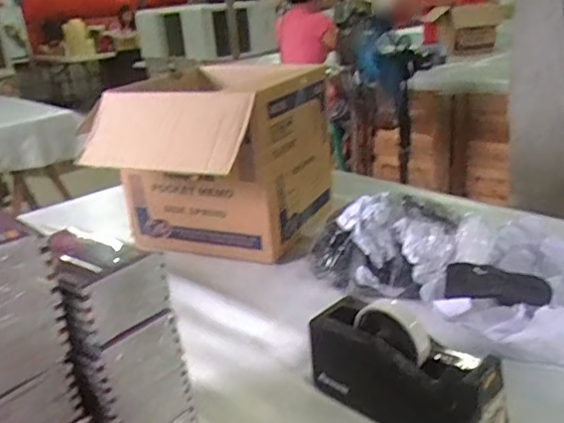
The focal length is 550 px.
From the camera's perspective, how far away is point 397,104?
6.904ft

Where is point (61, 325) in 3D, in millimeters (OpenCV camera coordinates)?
(-178, 91, 444)

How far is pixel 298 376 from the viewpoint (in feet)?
2.146

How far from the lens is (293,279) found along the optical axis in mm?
845

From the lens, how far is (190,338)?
73.9 centimetres

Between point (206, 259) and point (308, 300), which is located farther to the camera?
point (206, 259)

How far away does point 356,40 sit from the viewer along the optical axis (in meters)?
2.078

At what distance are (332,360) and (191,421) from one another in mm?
159

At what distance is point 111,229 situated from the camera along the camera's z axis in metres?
1.090

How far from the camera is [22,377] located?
423mm

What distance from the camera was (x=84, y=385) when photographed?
0.466 meters

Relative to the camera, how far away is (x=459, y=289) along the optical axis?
24.96 inches

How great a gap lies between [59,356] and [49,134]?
202.5 cm

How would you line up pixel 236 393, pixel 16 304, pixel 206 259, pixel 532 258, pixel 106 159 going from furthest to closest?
pixel 206 259, pixel 106 159, pixel 532 258, pixel 236 393, pixel 16 304

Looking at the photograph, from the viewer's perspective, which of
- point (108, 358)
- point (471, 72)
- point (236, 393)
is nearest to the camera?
point (108, 358)

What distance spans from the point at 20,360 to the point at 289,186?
22.33 inches

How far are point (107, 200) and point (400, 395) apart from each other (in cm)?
75.3

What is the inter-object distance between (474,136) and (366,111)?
45.6 centimetres

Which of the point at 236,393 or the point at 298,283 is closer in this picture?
the point at 236,393

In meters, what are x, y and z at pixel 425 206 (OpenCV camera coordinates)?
(0.201, -0.008, 0.775)

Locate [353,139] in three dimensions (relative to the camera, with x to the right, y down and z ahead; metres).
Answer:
(0.351, -0.351, 2.690)

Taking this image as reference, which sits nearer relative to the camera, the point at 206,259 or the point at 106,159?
the point at 106,159

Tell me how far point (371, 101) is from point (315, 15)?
610mm
